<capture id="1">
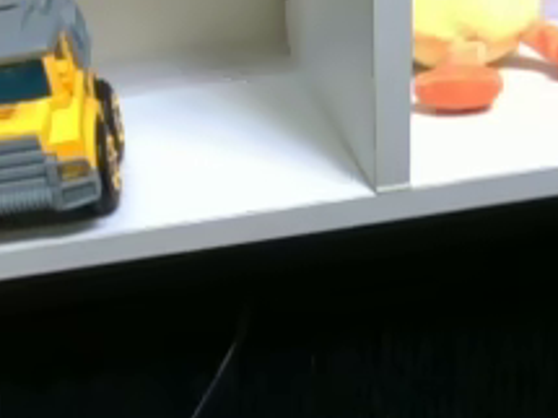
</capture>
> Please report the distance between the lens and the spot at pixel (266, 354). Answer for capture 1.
14.9 in
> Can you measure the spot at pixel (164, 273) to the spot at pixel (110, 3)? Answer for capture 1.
5.7 in
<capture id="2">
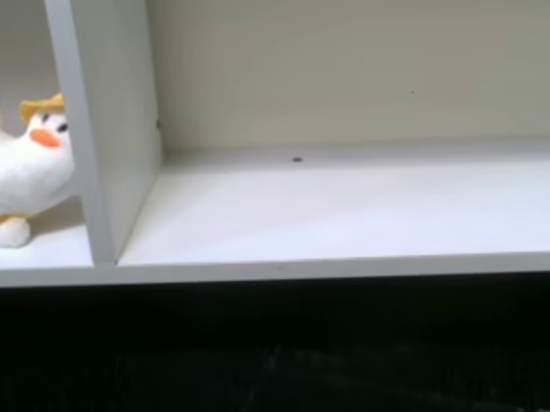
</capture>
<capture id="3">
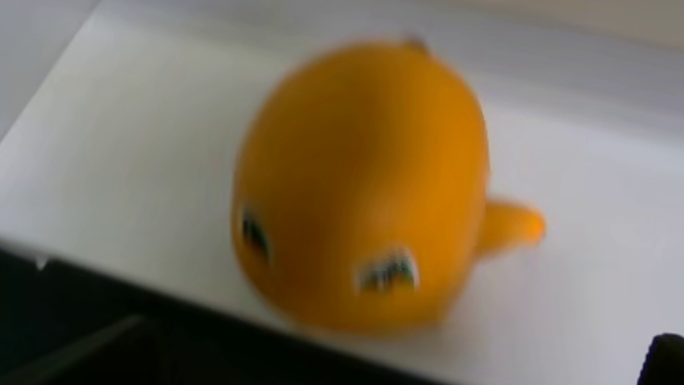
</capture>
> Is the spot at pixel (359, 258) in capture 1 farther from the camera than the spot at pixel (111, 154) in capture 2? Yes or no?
yes
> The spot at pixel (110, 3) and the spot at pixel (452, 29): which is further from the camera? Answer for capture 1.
the spot at pixel (110, 3)
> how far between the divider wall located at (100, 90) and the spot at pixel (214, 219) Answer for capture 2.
4.3 in
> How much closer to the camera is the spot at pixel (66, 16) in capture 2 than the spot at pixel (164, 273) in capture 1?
6.9 in
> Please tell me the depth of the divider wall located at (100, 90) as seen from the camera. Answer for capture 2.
12.1 in
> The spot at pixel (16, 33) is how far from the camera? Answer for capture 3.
11.1 in
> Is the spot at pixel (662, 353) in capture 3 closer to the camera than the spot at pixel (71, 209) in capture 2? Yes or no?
yes
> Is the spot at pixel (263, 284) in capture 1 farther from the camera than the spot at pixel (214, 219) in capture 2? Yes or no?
yes
